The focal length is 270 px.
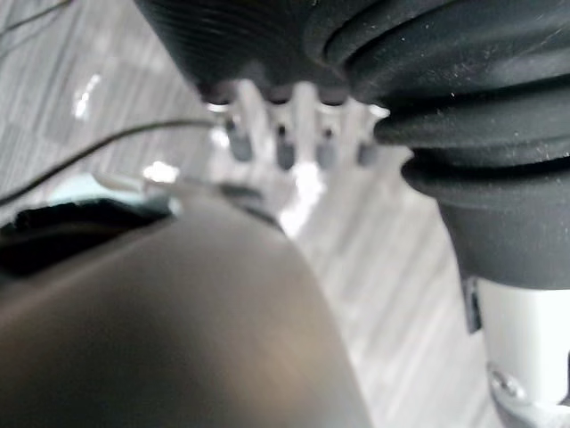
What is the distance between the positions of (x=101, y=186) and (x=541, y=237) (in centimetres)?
16.1

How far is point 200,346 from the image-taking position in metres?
0.073

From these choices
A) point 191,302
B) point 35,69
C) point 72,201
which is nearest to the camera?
point 191,302

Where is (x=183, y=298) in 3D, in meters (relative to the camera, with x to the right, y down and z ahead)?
(-0.032, 0.022, 0.079)

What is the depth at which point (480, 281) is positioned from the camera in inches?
3.28

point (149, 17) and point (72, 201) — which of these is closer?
point (149, 17)

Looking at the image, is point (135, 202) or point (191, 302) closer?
point (191, 302)

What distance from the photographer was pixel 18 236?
10.4cm

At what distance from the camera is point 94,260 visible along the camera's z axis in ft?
0.250

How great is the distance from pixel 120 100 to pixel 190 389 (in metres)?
0.630

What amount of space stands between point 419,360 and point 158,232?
2.712 feet

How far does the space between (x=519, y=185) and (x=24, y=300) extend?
111mm

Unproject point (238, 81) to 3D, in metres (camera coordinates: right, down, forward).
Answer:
(-0.019, -0.048, 0.092)

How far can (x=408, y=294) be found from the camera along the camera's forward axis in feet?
2.235

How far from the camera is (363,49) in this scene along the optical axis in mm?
62

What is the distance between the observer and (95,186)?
12.5cm

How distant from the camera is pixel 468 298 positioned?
0.107 meters

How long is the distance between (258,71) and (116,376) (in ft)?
0.302

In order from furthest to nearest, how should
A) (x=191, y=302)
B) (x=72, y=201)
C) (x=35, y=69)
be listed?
1. (x=35, y=69)
2. (x=72, y=201)
3. (x=191, y=302)

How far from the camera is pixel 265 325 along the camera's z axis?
8.9 centimetres

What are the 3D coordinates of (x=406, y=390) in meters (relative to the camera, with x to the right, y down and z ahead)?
(0.309, 0.463, 0.743)

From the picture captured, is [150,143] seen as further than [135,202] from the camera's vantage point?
Yes

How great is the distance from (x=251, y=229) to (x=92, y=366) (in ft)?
0.272
